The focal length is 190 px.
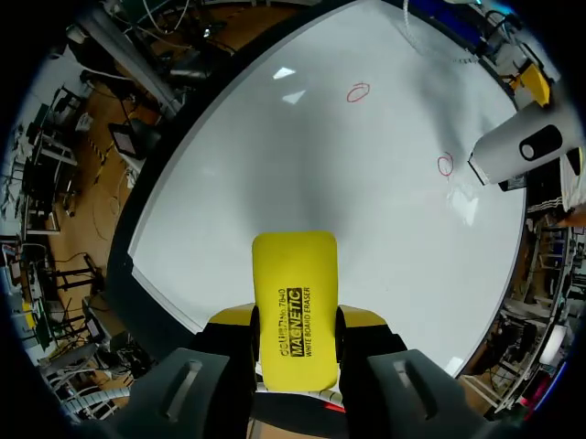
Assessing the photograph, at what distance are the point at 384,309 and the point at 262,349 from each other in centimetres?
15.8

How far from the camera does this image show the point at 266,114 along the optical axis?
0.660 feet

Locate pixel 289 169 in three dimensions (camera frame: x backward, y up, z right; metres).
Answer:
(-0.198, 0.057, -0.008)

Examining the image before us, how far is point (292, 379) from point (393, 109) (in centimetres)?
29.5

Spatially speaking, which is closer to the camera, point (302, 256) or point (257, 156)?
point (302, 256)

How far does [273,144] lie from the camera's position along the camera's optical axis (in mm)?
199

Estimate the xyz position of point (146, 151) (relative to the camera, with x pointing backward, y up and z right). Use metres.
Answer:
(-0.648, 0.336, -0.700)

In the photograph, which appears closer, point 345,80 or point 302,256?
point 302,256

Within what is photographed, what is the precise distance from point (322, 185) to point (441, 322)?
0.25 m

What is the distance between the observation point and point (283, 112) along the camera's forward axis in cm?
20.1

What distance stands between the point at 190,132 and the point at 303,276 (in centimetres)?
23.0

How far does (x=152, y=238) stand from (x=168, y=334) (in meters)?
0.14

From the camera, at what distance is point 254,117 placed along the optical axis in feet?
0.66

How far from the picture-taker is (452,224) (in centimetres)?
19.1

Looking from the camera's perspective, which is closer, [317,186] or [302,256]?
[302,256]

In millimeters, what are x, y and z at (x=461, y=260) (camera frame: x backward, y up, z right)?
(-189, -50, 223)

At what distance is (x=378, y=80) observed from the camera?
0.663 feet

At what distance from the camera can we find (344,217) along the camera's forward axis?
19.4cm

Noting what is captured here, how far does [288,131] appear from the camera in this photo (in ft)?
0.66

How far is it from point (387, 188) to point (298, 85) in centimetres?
17.1

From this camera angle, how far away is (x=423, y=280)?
189 mm
